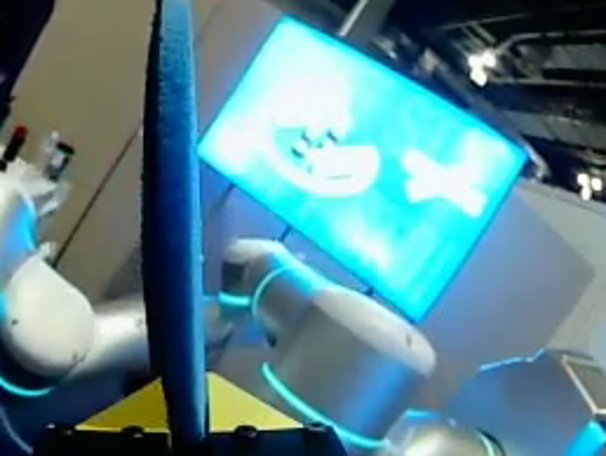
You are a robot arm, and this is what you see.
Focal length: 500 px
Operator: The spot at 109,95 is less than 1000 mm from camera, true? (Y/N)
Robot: N
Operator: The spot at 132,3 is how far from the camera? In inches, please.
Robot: 79.5 in
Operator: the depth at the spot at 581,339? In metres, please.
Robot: 2.349 m
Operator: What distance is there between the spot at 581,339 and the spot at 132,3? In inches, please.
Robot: 111.7 in
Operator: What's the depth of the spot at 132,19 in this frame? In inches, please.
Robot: 79.9 in
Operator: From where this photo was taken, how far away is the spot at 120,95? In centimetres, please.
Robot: 206.6 cm
